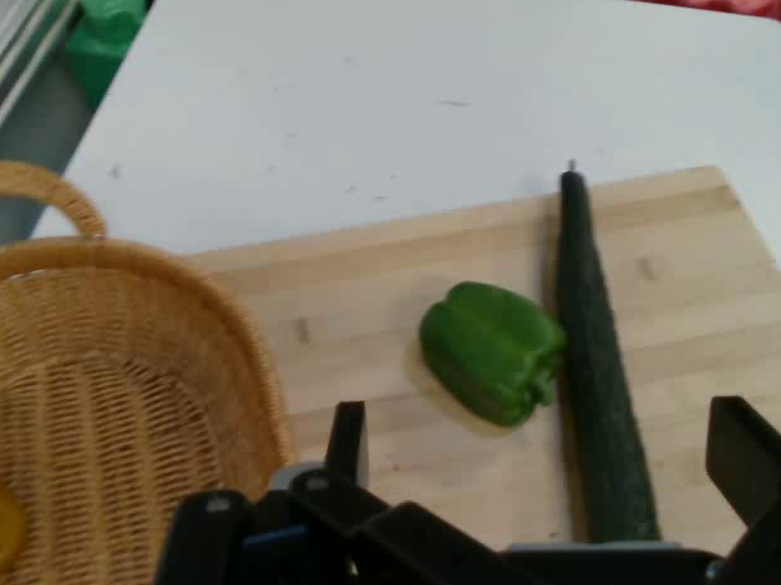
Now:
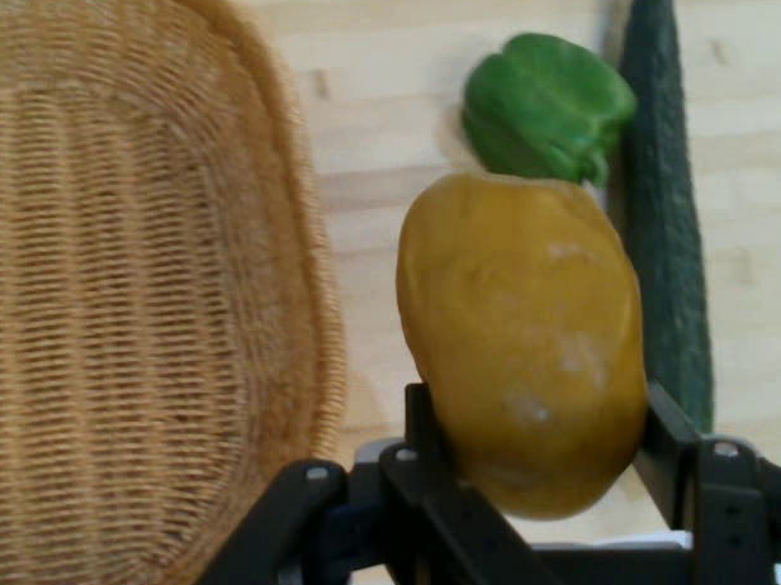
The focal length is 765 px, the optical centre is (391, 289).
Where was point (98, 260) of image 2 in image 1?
[119, 509]
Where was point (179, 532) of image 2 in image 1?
out of view
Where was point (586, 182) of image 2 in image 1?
[536, 405]
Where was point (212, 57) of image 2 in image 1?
[207, 327]
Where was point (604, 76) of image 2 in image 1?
[531, 318]
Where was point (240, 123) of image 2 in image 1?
[232, 380]
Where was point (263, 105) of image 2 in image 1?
[248, 369]
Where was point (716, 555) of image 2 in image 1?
on the gripper
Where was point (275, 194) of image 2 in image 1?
[262, 443]
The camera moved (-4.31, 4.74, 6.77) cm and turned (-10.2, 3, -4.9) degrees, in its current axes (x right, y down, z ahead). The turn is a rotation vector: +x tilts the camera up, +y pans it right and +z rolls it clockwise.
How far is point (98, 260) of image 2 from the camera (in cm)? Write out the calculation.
Same point in image 1: (119, 509)
Lens distortion: small
With the camera's turn undone = (119, 509) rotated by (10.2, -3, 4.9) degrees = (70, 345)
Shift in y = 345 - 260 = 85 px
Pixels from centre = 345 - 289 = 56 px
Depth = (focal length × move down - pixels from centre × move ahead) / shift = (765 × 4.74 - 56 × 6.77) / 85 = (3626.1 - 379.12) / 85 = 3246.98 / 85 = 38.2 cm
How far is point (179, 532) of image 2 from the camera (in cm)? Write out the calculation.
Same point in image 1: out of view, so can't triangulate
Estimated depth ≈ 34.2 cm
